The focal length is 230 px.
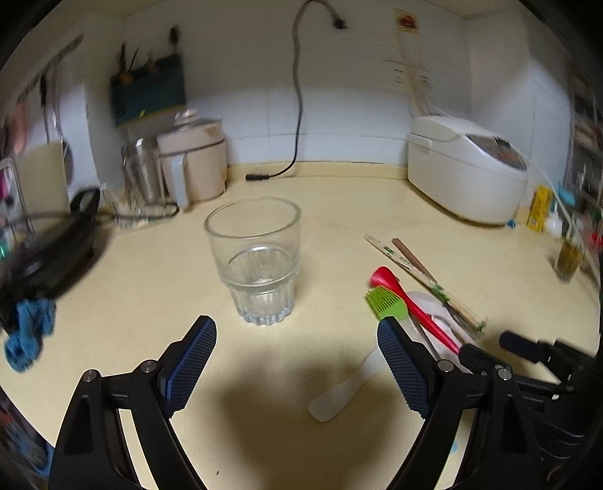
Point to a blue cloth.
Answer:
(28, 335)

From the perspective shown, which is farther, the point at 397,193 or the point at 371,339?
the point at 397,193

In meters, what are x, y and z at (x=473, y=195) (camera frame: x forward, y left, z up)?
(0.342, -0.348, 0.116)

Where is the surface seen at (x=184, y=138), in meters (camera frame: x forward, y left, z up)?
(0.410, 0.237, 0.249)

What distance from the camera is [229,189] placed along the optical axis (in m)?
0.572

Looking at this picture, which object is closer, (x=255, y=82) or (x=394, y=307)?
(x=394, y=307)

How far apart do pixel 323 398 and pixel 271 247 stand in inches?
5.08

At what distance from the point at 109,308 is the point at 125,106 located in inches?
21.61

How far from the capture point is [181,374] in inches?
2.72

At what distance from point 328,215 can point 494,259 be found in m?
0.330

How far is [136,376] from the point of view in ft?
0.198

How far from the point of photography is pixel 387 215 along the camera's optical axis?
1.429ft

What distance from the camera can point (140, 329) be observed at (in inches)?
8.45

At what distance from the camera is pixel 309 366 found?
18.7 centimetres

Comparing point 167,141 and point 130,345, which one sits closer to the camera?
point 130,345

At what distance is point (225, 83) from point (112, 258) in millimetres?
512

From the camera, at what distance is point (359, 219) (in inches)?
16.59

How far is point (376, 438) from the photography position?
12.5 cm
